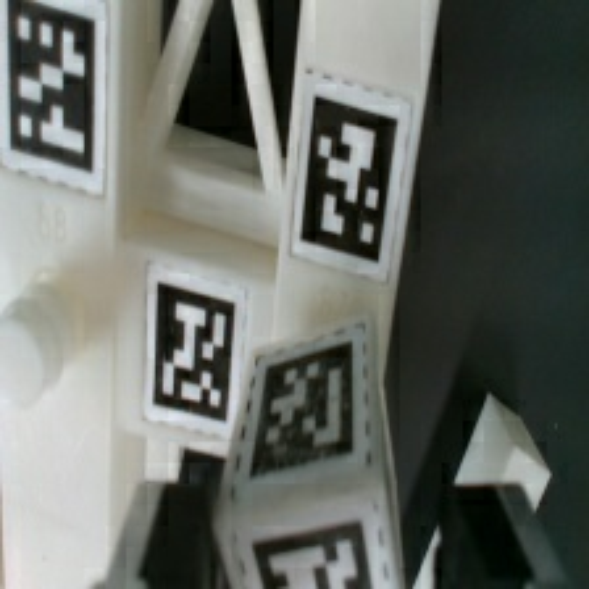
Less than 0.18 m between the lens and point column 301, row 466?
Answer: yes
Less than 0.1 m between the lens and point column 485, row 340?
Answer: no
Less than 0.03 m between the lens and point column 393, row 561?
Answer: no
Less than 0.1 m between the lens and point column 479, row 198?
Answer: no
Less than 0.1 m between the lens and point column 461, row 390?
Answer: no
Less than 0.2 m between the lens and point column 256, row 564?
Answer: yes
